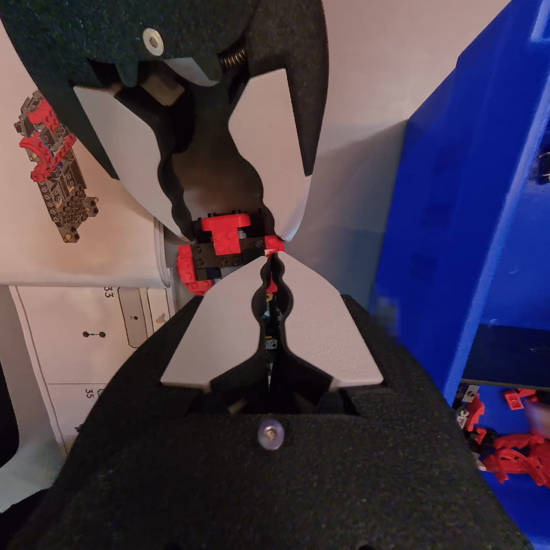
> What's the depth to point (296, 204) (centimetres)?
11.9cm or so.
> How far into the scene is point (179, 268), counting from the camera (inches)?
Depth: 5.9in.
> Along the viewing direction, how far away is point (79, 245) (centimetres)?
Somewhere near 15.6cm.
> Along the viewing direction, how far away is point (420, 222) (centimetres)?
Estimated at 11.6cm.
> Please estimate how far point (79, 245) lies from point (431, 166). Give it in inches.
Somewhere around 8.5in.
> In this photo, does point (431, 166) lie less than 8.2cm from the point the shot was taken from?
No.
